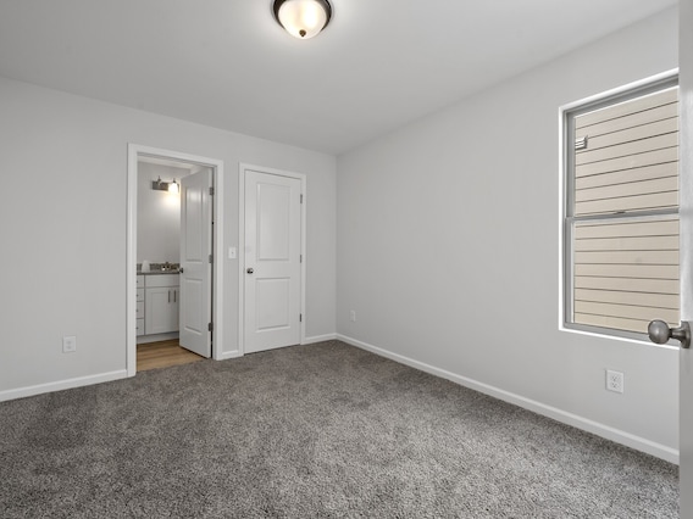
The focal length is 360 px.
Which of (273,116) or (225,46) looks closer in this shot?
(225,46)

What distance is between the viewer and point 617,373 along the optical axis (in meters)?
2.21

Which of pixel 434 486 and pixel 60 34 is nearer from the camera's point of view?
pixel 434 486

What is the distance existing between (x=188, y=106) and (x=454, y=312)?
3.03m

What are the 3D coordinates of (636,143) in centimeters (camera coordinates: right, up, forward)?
(174, 70, 225)

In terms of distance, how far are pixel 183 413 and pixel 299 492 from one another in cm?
122

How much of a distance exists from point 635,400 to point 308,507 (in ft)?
6.38

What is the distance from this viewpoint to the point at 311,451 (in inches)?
79.2

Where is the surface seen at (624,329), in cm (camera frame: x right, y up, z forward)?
(171, -43, 230)

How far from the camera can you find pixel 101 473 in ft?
5.71

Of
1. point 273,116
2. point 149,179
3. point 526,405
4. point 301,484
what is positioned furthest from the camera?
point 149,179

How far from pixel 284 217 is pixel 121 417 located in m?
2.62

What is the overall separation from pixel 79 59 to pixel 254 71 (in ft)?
3.91

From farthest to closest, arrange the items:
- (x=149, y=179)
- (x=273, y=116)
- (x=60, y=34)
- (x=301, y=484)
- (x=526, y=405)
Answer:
1. (x=149, y=179)
2. (x=273, y=116)
3. (x=526, y=405)
4. (x=60, y=34)
5. (x=301, y=484)

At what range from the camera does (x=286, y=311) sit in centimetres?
431

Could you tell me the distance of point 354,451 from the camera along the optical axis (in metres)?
2.03

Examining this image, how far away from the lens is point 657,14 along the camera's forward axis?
206 cm

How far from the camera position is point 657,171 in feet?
7.08

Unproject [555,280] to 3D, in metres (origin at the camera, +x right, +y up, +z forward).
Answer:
(1.42, -0.15, 2.51)

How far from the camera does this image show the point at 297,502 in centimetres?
158

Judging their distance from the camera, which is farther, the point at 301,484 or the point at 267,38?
the point at 267,38

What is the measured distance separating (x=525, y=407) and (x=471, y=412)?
0.42m

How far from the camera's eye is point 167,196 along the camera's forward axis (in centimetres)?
521
